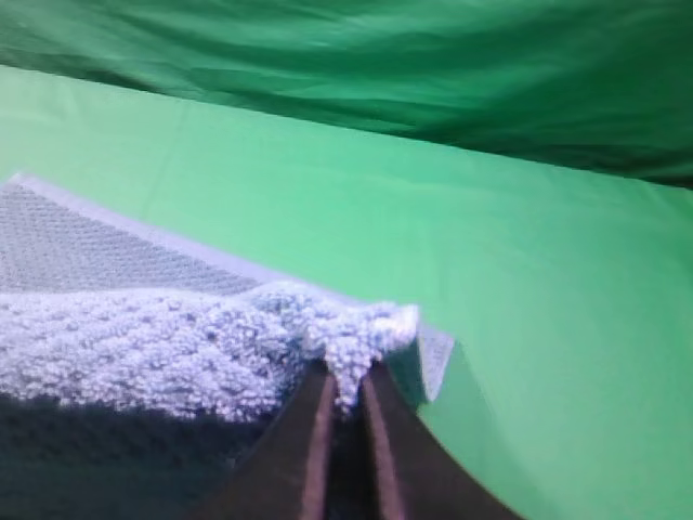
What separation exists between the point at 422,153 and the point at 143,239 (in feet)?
0.869

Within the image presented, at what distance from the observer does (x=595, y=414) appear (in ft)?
1.292

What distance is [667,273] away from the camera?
0.454m

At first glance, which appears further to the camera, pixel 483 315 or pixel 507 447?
pixel 483 315

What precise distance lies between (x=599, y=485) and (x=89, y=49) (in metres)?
0.592

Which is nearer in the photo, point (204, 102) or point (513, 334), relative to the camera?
point (513, 334)

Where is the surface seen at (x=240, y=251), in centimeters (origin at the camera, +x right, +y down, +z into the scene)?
(-8.9, 0.5, 45.1)

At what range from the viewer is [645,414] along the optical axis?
39.5cm

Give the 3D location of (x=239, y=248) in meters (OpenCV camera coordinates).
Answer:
(-0.091, 0.002, 0.453)

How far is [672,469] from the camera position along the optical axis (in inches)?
14.81

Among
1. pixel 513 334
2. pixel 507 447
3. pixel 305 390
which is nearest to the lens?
pixel 305 390

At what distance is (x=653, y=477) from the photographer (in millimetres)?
373

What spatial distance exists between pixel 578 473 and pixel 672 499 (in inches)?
2.54

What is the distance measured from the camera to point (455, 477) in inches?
2.94

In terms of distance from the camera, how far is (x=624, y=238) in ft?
1.544

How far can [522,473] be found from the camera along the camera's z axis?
1.221ft

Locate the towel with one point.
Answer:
(162,346)

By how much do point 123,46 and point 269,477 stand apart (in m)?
0.559
